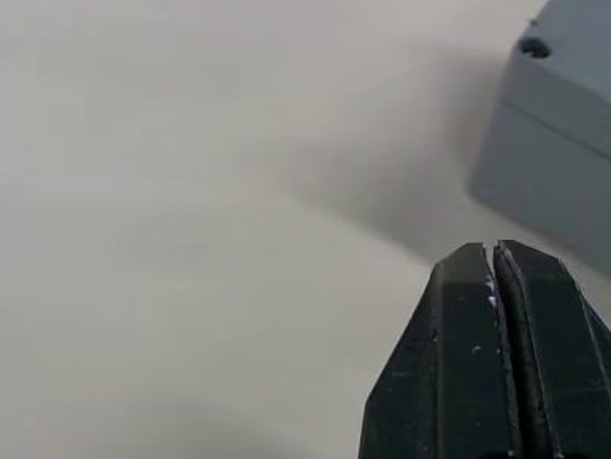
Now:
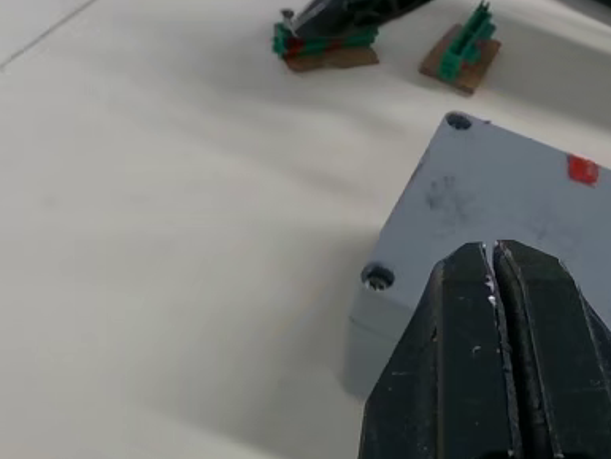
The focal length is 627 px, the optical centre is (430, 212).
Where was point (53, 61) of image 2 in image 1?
out of view
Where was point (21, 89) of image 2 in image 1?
out of view
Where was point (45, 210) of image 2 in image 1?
[162, 16]
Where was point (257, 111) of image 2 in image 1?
out of view
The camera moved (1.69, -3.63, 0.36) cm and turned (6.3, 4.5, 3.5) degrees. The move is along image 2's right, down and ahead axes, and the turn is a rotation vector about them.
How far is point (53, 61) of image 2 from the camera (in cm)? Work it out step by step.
Same point in image 1: out of view, so can't triangulate
Depth ≈ 24.6 cm
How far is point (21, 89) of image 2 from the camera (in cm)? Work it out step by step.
Same point in image 1: out of view, so can't triangulate
Depth ≈ 23.4 cm
